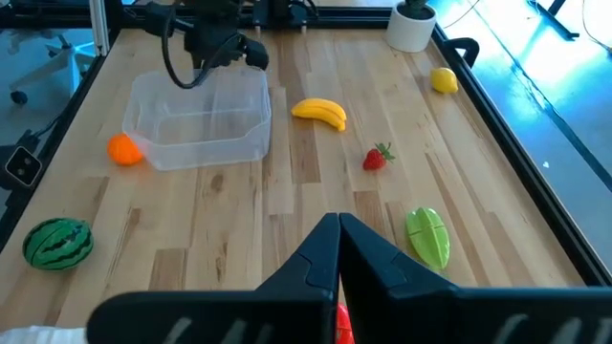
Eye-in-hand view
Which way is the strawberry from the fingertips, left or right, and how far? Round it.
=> Right by 9 centimeters.
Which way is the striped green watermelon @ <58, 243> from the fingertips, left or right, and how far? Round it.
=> Left by 28 centimeters.
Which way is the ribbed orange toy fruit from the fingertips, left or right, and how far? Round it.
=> Left by 28 centimeters.
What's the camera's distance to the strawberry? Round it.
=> 48 centimeters.
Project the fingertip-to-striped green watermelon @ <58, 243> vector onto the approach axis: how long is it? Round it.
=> 19 centimeters.
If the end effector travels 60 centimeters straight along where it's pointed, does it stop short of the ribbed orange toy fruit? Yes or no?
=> No.
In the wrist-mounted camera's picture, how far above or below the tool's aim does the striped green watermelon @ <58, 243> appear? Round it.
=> Down by 13 centimeters.
